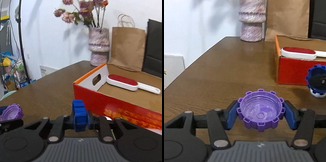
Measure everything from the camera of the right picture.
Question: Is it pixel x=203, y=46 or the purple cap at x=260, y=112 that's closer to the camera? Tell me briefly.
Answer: The purple cap at x=260, y=112 is nearer the lens.

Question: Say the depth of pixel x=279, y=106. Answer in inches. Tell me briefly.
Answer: Roughly 5.6 inches from the viewpoint.

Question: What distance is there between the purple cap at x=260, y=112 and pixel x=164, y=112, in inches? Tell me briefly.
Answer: The distance is about 8.2 inches.

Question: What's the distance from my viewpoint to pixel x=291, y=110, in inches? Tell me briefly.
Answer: Close to 4.6 inches.

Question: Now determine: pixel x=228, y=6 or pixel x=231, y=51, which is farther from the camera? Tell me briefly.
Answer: Pixel x=228, y=6, I'd say.

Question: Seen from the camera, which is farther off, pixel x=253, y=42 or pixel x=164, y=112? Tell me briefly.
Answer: Looks like pixel x=253, y=42.

